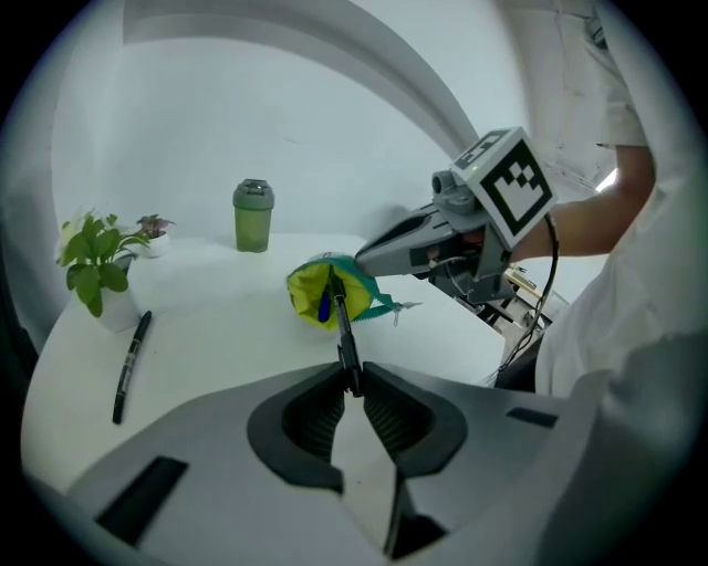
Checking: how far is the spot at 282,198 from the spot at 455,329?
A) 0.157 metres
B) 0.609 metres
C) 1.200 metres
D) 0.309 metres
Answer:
B)
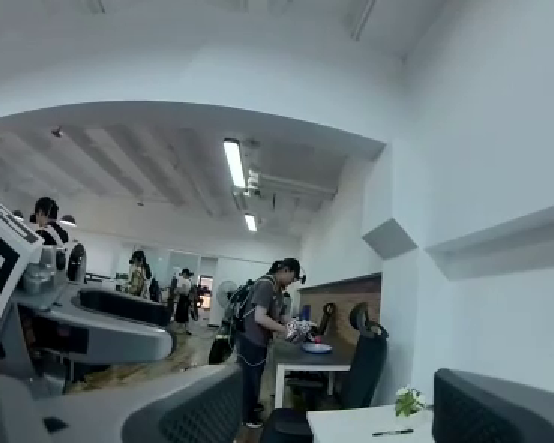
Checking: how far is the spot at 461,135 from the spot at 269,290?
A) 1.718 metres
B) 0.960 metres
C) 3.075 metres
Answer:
A)
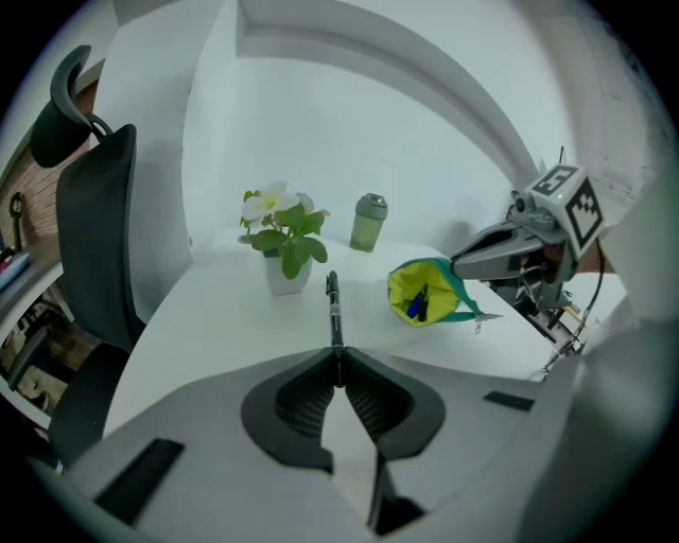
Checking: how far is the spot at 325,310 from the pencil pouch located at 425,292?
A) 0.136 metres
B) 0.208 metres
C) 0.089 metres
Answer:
A)
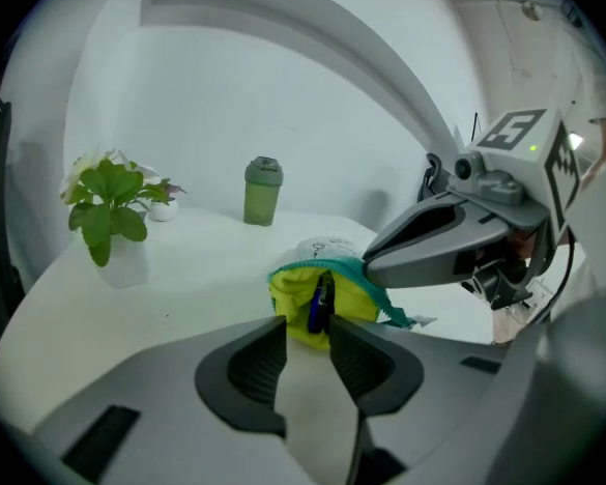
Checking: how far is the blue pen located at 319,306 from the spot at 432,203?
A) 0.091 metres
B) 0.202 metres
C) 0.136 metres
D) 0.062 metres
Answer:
C)
